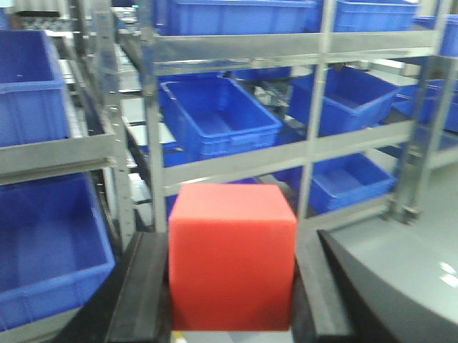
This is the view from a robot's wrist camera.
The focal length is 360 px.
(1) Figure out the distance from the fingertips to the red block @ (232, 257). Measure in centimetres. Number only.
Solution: 1.6
